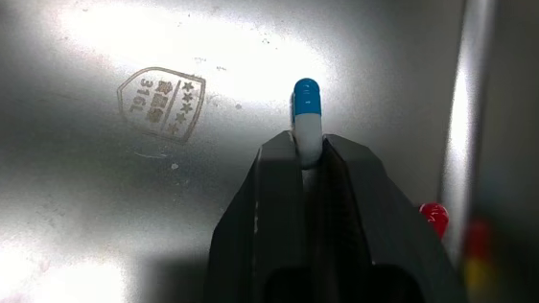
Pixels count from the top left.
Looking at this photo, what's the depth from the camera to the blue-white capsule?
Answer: 10 centimetres from the camera.
